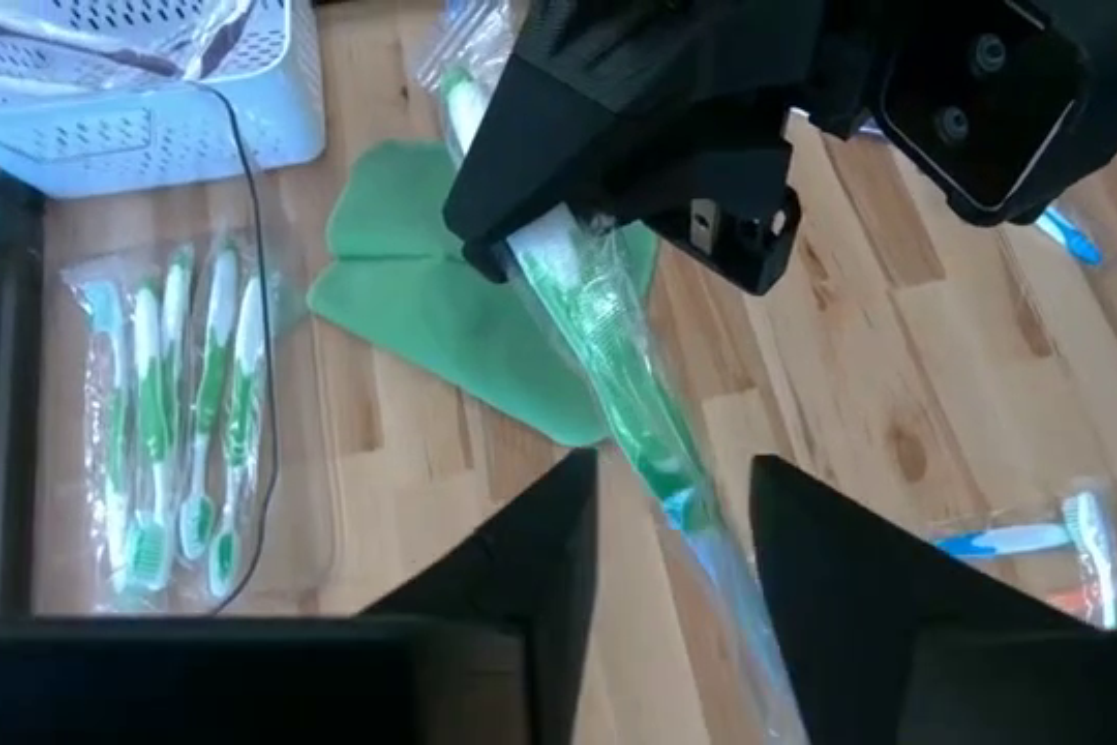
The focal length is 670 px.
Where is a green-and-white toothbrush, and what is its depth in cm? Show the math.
Pixel: (152, 541)
Opposite edges: (151, 282), (151, 590)
Apparent size = 590 − 282 = 308 px
Physical size ≈ 16.9 cm
Distance from the camera = focal length × physical size ÷ apparent size = 670 × 16.9 ÷ 308 = 36.8 cm
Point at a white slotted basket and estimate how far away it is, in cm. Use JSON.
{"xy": [114, 141], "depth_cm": 36.4}
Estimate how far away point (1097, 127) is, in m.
0.133
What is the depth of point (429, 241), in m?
0.387
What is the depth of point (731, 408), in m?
0.386
